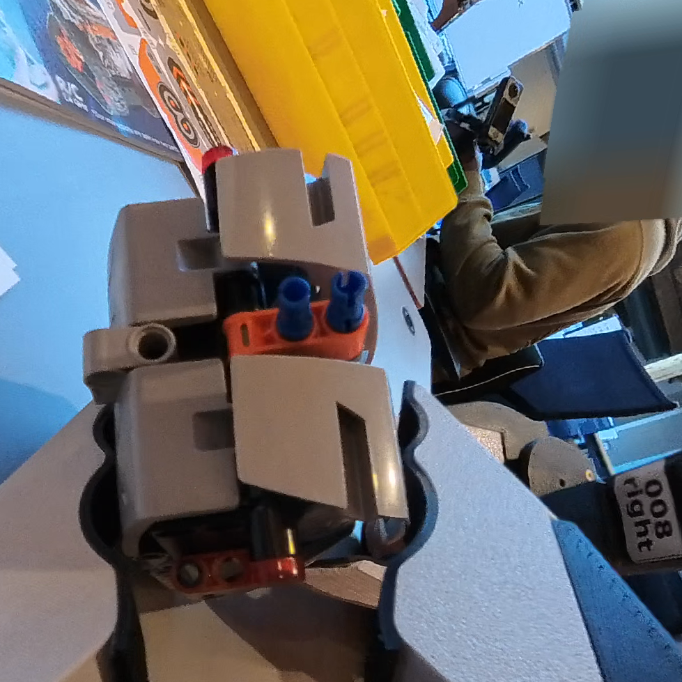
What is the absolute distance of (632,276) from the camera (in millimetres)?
1131

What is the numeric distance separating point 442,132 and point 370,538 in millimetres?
533

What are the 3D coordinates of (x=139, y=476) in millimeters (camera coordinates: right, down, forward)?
(-30, 21, 78)

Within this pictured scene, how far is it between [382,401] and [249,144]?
34.9cm

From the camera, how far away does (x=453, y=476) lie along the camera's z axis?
0.101 meters

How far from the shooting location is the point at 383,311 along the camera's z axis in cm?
58.4

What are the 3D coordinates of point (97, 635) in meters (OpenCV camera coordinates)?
(-0.031, 0.038, 0.063)

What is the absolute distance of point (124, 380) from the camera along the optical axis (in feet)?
0.298

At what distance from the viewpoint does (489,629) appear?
0.070 metres

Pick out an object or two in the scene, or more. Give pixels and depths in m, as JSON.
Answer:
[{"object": "grey brick model", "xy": [249, 424], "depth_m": 0.079}, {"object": "seated person", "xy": [538, 279], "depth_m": 1.080}]

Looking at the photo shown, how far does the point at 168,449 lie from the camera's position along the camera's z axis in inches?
3.16

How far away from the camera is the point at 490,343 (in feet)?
3.875

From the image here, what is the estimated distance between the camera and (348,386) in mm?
85
